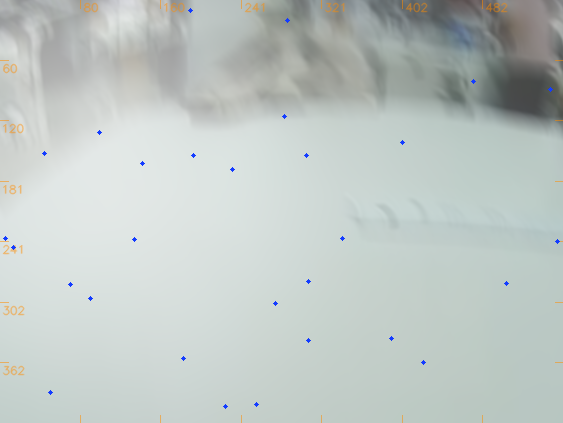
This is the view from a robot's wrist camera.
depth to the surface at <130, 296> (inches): 11.9
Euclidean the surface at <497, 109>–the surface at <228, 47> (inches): 96.2
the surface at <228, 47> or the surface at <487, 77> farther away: surface at <487, 77>
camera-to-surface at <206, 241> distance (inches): 14.4
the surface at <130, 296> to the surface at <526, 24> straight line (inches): 113.2
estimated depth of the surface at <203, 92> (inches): 39.7
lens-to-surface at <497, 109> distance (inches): 114.6
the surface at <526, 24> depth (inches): 93.6
